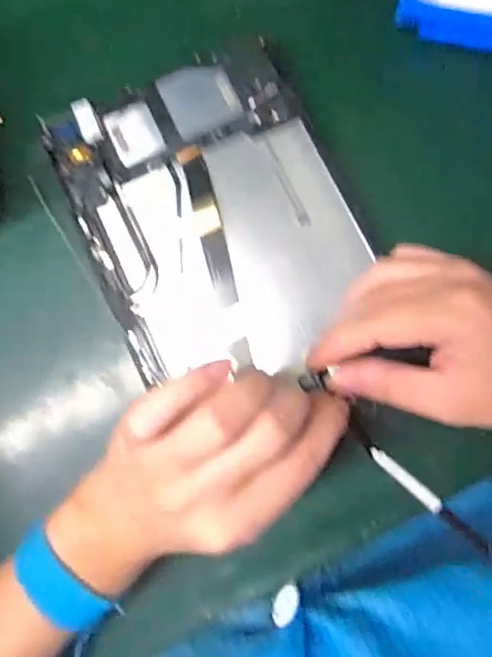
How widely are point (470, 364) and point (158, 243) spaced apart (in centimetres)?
17.8

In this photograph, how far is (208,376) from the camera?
208mm

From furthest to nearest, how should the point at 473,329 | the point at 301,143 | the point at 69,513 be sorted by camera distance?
the point at 301,143 > the point at 69,513 > the point at 473,329

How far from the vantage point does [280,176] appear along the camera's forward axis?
0.303 metres

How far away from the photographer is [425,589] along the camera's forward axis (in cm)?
28.6

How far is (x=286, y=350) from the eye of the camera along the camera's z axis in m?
0.301

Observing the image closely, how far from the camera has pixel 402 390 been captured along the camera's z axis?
243 mm

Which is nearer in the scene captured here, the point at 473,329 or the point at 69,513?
the point at 473,329

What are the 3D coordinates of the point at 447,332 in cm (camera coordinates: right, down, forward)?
(8.6, 0.1, 22.3)

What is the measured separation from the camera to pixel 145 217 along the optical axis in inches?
12.05

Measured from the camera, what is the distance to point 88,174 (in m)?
0.310

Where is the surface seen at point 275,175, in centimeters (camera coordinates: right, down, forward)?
(1.7, -9.1, 30.3)

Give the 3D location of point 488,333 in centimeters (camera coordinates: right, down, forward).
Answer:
(10.3, 0.2, 22.1)

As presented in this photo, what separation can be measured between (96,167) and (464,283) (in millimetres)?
214

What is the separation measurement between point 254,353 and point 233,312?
2.6 cm

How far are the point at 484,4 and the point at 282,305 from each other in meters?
0.240

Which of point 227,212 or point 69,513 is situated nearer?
point 69,513

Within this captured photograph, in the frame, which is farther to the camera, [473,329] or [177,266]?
[177,266]

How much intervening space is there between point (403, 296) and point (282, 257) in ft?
0.303

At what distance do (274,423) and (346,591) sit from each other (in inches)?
5.90

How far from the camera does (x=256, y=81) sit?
0.304 metres

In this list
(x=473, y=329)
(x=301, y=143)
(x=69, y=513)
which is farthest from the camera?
(x=301, y=143)

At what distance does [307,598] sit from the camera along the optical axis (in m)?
0.317
